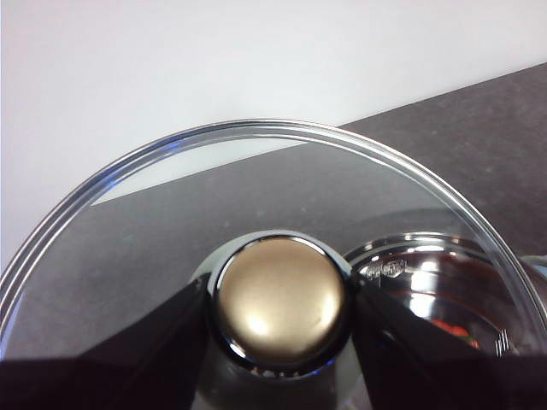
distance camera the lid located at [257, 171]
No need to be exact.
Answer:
About 33 in.
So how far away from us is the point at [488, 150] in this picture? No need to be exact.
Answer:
The point at [488, 150] sits about 29 in away.
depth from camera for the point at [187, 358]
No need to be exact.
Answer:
Maybe 4 in.
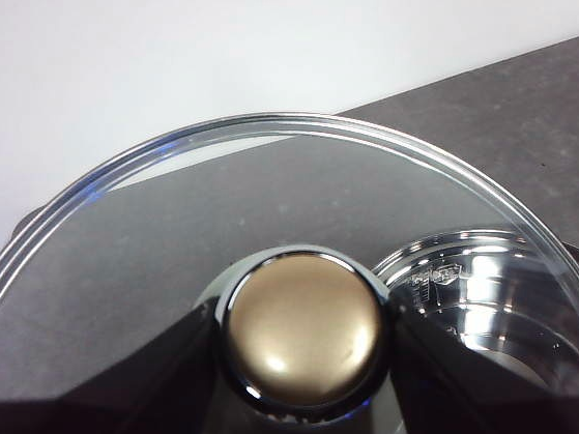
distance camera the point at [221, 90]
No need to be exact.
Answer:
About 31 in.
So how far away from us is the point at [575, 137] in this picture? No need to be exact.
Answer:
The point at [575, 137] sits about 28 in away.
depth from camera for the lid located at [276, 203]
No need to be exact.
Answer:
Maybe 29 in.
